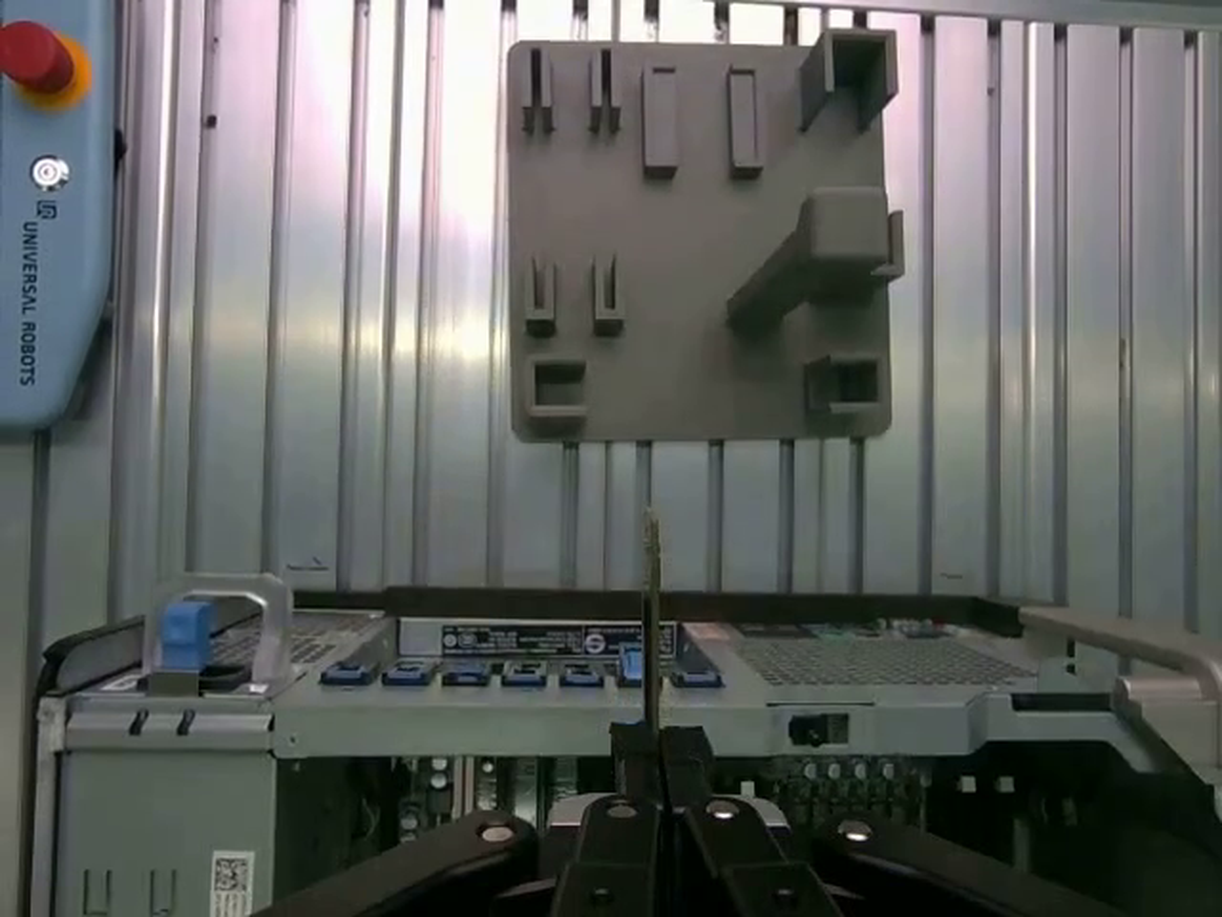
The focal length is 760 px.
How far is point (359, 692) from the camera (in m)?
0.25
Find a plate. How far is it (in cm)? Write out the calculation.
Position in the image: (697, 365)
Edges: (698, 42), (708, 441)
Size in the image = sqrt((708 - 698)^2 + (441 - 42)^2) = 399 px
Actual size: about 22.0 cm
Distance from the camera = focal length * actual size / size in the image = 760 * 22.0 / 399 = 41.9 cm
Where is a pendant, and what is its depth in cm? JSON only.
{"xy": [48, 191], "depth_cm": 36.3}
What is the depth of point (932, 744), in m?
0.24
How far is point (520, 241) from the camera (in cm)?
40.5
